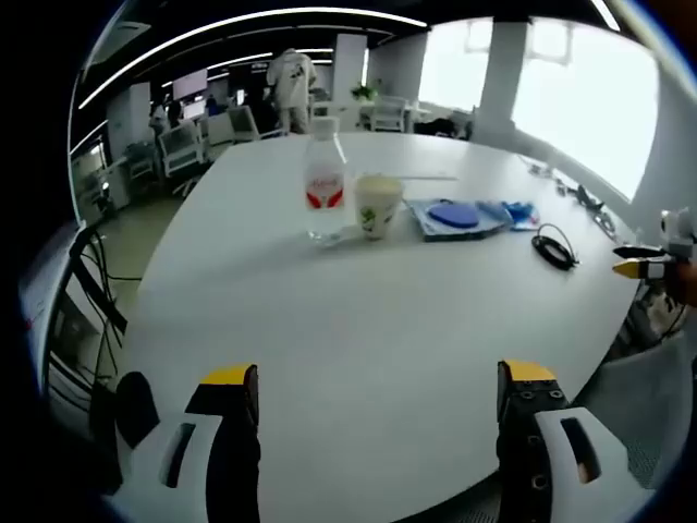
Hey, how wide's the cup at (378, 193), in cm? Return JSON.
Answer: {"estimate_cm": 5.7}
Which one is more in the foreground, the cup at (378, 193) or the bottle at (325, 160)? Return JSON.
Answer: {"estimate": "bottle"}
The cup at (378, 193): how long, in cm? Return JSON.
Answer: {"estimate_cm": 9.7}
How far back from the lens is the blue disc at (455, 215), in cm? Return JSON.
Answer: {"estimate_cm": 41.1}
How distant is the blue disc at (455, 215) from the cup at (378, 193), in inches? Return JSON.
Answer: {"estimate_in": 7.5}
